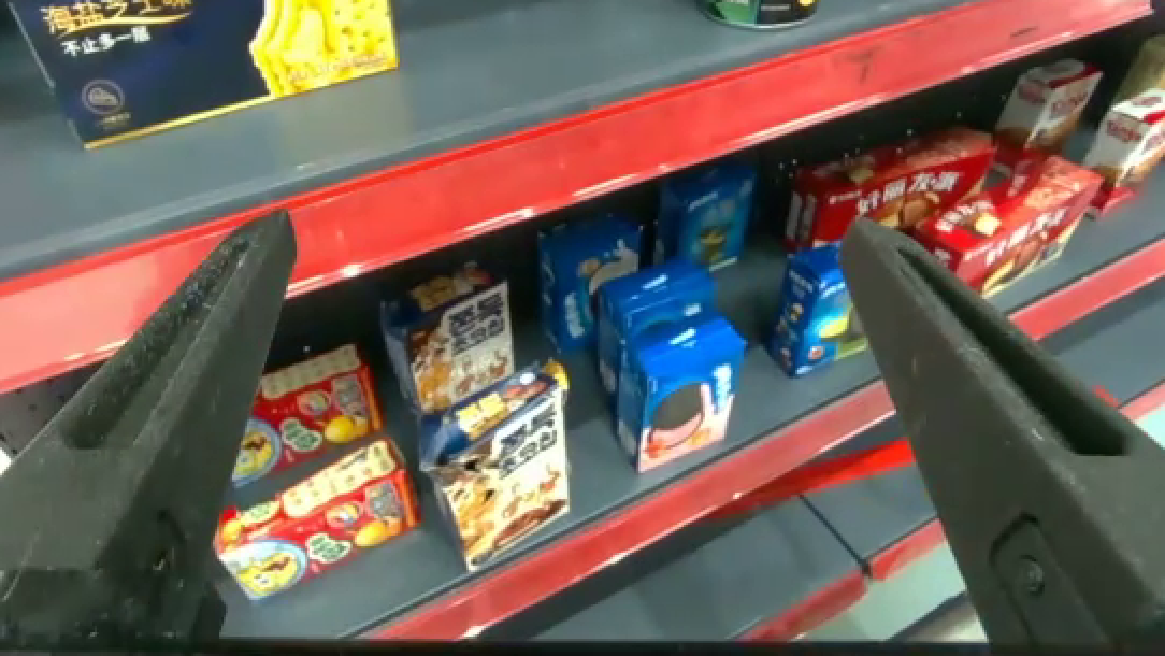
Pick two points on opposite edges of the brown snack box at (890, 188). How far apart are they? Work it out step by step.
Physical span ≈ 24.5 cm
Endpoints: (789, 217), (992, 160)
Span in pixels = sqrt((992 - 789)^2 + (217 - 160)^2) = 211 px
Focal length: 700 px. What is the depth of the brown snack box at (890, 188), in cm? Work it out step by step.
Distance = focal length * physical span / span in pixels = 700 * 24.5 / 211 = 81.3 cm
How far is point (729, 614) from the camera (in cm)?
94.9
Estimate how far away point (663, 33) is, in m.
0.369
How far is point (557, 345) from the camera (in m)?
0.748
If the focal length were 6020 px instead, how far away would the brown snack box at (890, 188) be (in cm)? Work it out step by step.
Distance = focal length * physical span / span in pixels = 6020 * 24.5 / 211 = 699.0 cm
